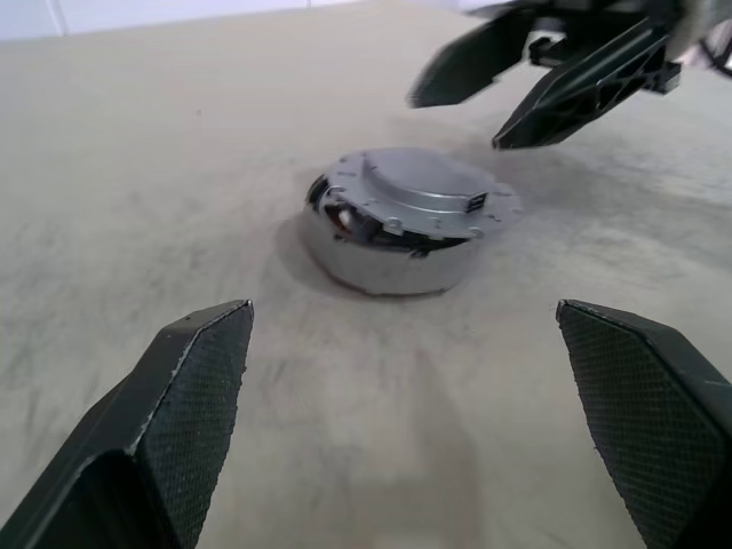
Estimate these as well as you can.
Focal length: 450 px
The segment joining the housing and the lid has a length of 2.9 centimeters.
The span of the housing from edge to edge is 9.4 centimeters.
From the lens, the lid is about 18.5 centimeters away.
From the viewpoint of this photo, the housing is 18.4 centimeters away.
